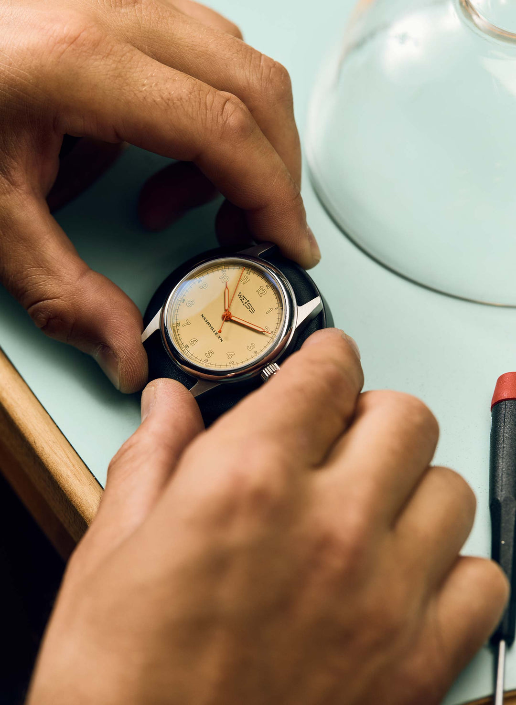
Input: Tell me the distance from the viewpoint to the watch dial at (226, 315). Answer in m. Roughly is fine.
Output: 0.23
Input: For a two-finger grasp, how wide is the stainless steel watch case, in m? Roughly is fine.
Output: 0.04
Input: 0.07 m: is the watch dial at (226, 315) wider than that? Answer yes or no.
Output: no
